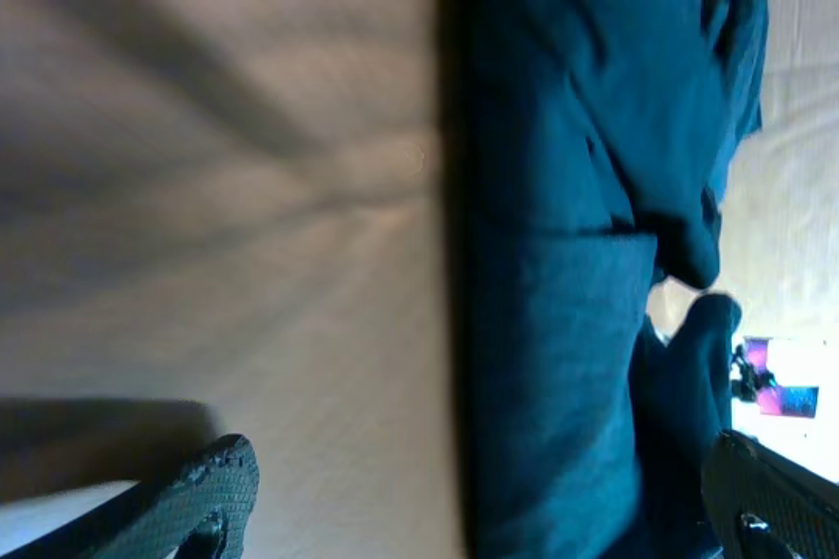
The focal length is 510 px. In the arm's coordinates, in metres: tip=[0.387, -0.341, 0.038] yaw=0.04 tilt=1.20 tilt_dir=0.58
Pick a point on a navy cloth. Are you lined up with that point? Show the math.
Navy cloth: pixel (612, 87)
Spot straight below the gripper: (293, 430)
Error right in the picture ≈ 0.073 m
Error up in the picture ≈ 0.098 m
Picture right, in the arm's axes = (cos(yaw), sin(yaw)) = (cos(0.04), sin(0.04)) = (0.999, 0.040)
Picture up, in the arm's axes = (-sin(yaw), cos(yaw)) = (-0.040, 0.999)
Move = error right * picture right + error up * picture up = 0.073 * (0.999, 0.040) + 0.098 * (-0.040, 0.999) = (0.069, 0.101) m
Target = tip + move = (0.387, -0.341) + (0.069, 0.101) = (0.456, -0.240) m
Length of the move = sqrt(0.069^2 + 0.101^2) = 0.122 m
Lined up (within 0.02 m)? 0.122 >= 0.02, so no
